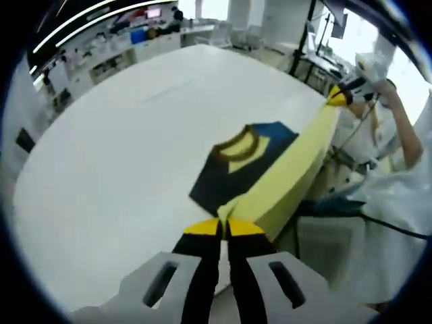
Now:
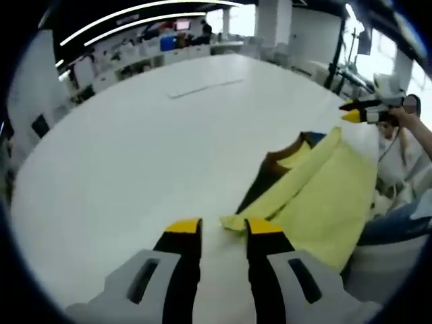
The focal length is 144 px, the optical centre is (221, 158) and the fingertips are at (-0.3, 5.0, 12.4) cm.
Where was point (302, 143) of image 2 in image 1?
[244, 134]
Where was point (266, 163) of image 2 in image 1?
[212, 154]
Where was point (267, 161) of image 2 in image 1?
[213, 152]
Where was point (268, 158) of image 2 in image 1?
[214, 149]
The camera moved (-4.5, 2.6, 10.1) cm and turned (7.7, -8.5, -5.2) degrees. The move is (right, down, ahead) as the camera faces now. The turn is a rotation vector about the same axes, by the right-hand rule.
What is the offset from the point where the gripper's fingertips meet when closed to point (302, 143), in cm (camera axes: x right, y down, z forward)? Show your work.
Match in image 1: (244, 134)
Lens distortion: too large to triangulate
Depth ≈ 26.7 cm
Right of the camera ≈ 16.9 cm
Down from the camera ≈ -3.2 cm
From the fingertips = (right, down, depth) - fingertips = (16.9, -3.2, 26.7) - (-0.3, 5.0, 12.4) = (17.2, -8.2, 14.3) cm
Would closing now pinch that exact spot? no
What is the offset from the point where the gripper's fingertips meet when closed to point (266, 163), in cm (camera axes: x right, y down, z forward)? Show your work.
Match in image 1: (212, 154)
Lens distortion: small
Corrected for the turn = (212, 154) rotated by (-7.7, 8.5, 5.2) degrees = (233, 174)
Disparity in x = 233 - 266 = -33 px
Pixels from centre = 233 - 221 = 12 px
Depth = (focal length * move right - pixels from centre * move ahead) / disparity = (144 * (-4.5) - 12 * 10.1) / (-33) = (-648 - 121.2) / (-33) = -769.2 / (-33) = 23.3 cm
Right of the camera ≈ 7.5 cm
Down from the camera ≈ 0.7 cm
From the fingertips = (right, down, depth) - fingertips = (7.5, 0.7, 23.3) - (-0.3, 5.0, 12.4) = (7.8, -4.3, 10.9) cm
Would closing now pinch that exact spot? no
